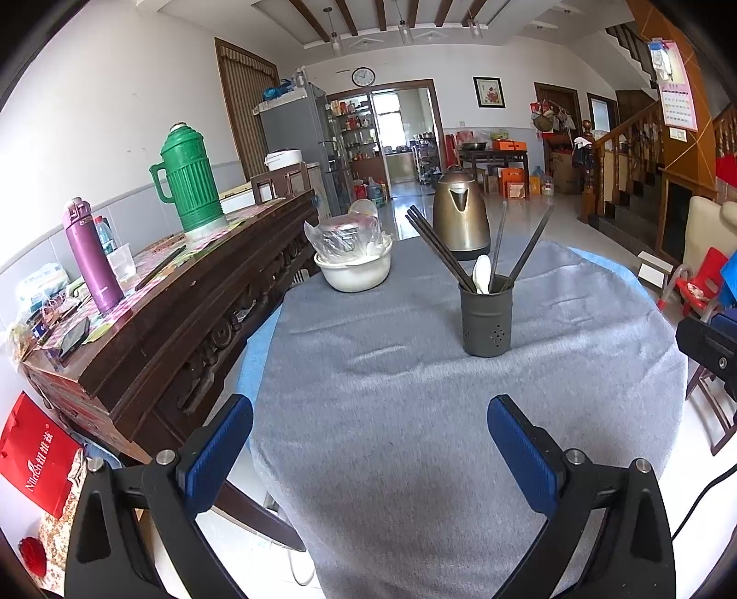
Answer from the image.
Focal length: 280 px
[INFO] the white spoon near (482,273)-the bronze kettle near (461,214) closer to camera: the white spoon
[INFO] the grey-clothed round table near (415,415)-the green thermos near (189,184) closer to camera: the grey-clothed round table
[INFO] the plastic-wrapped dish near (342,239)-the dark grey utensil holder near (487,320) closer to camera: the dark grey utensil holder
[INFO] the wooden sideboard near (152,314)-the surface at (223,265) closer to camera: the wooden sideboard near (152,314)
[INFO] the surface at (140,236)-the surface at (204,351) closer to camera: the surface at (204,351)
